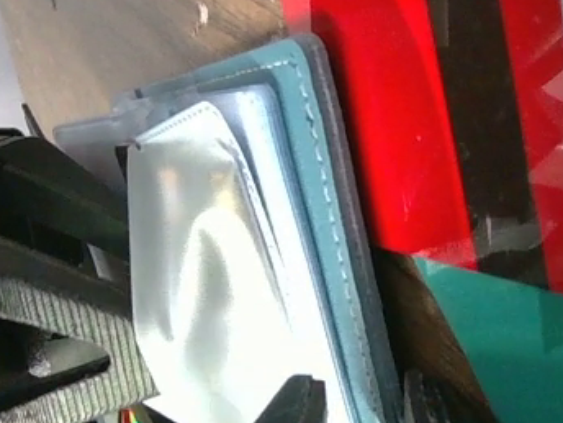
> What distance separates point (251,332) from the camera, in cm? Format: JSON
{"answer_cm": 12.0}
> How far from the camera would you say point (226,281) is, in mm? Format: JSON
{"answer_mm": 120}
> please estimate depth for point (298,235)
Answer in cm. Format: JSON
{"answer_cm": 9.7}
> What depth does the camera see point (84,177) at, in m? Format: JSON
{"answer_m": 0.174}
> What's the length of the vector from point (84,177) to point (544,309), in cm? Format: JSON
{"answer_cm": 13.7}
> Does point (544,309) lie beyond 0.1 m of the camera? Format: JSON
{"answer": false}
